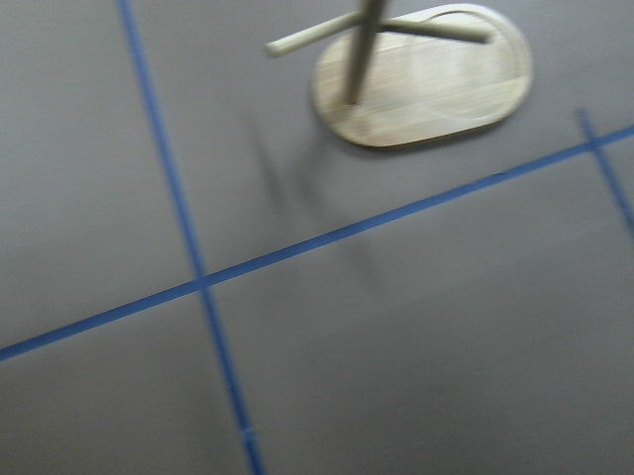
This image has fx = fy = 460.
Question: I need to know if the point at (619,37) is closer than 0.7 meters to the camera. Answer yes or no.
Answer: Yes.

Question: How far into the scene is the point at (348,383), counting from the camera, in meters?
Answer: 0.401

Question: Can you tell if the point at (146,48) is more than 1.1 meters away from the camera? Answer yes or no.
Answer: No.

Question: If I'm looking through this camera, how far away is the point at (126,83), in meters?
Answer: 0.455

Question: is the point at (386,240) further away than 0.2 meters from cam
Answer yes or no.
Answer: Yes.

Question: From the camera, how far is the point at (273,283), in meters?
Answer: 0.418

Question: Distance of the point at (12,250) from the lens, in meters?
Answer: 0.416

